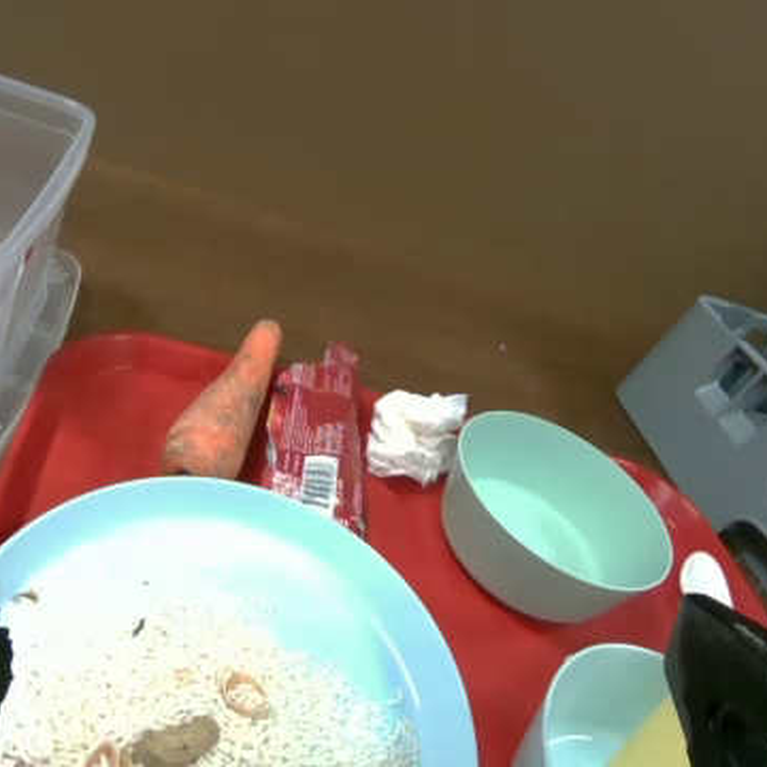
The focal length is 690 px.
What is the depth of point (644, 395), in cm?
54.8
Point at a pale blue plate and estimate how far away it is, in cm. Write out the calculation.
Position in the image: (235, 533)
Edges: (47, 515), (456, 669)
Size in pixels = √((456 − 47)² + (669 − 515)²) = 437 px
True size ≈ 16.9 cm
Depth = focal length × true size / size in pixels = 690 × 16.9 / 437 = 26.7 cm
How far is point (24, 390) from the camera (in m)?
0.317
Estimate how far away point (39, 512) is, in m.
0.282
